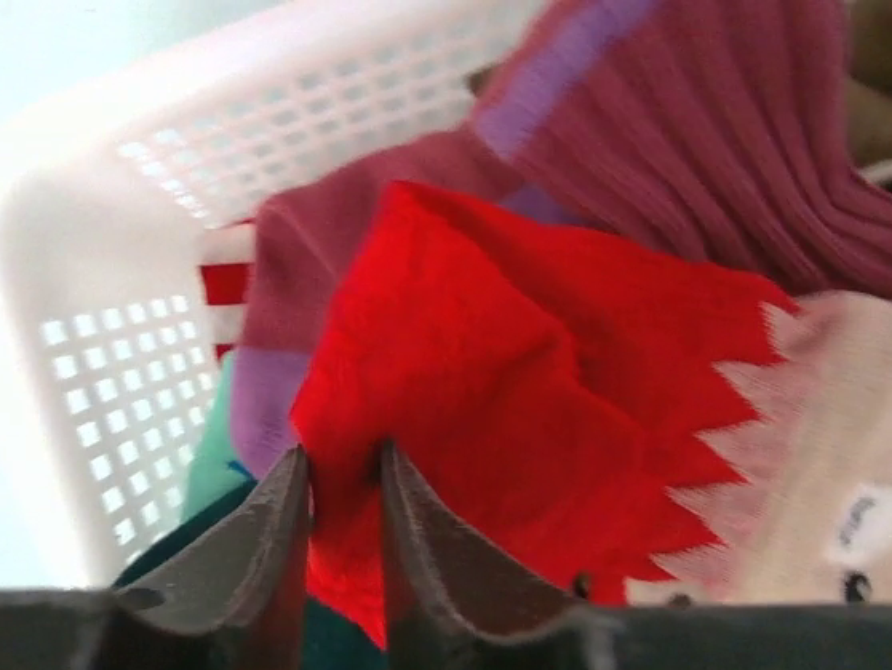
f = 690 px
Compared with the jaws, the sock seen at 657,107 is further to the right in the image.
Looking at the white basket seen at 139,159, you'd find the gripper off to the right in this shot.
